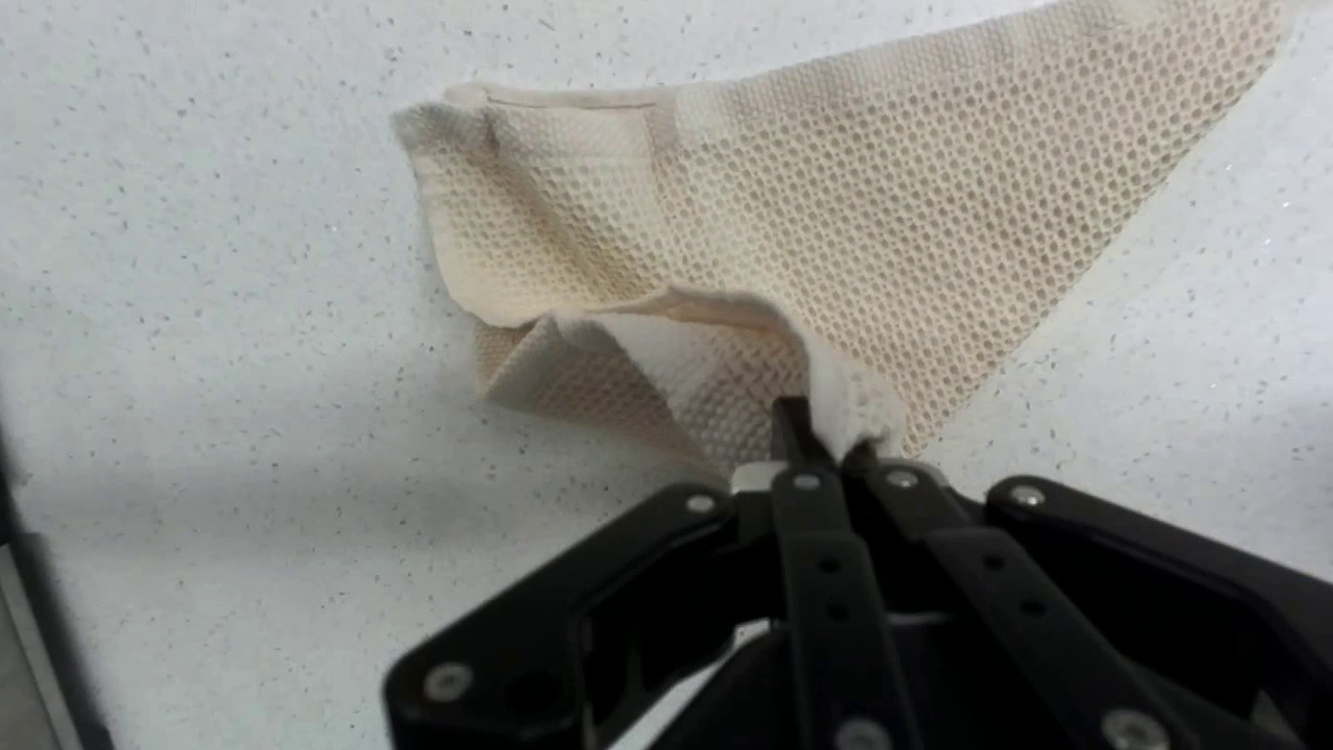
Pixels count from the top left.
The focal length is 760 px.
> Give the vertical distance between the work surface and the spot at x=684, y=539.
21.2 cm
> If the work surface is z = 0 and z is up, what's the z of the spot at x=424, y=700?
24.5 cm
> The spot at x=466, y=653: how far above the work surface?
23.8 cm
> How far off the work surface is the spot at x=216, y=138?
0.0 cm
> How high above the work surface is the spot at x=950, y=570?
22.5 cm
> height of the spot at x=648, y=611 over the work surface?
21.8 cm
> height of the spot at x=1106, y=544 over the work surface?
21.0 cm
